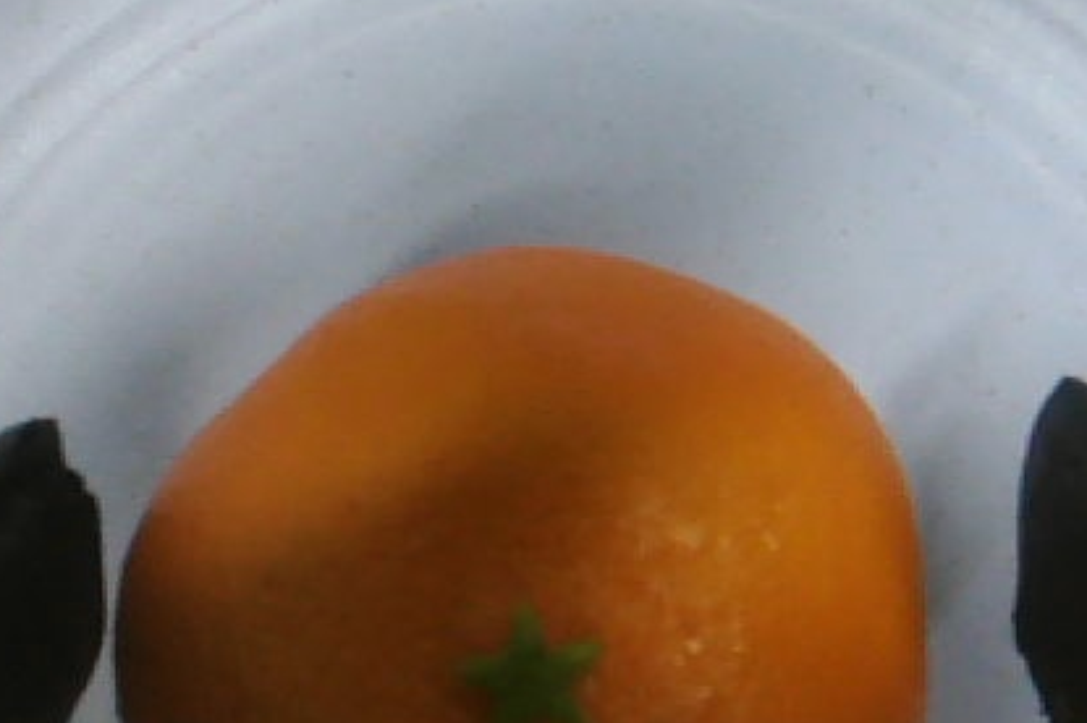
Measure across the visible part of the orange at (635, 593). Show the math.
Actual span ~ 6.9 cm
Edges: (124, 593), (920, 593)
Span in the image = 920 - 124 = 796 px
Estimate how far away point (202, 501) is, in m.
0.108
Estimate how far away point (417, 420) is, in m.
0.104
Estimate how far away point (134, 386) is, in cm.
16.3
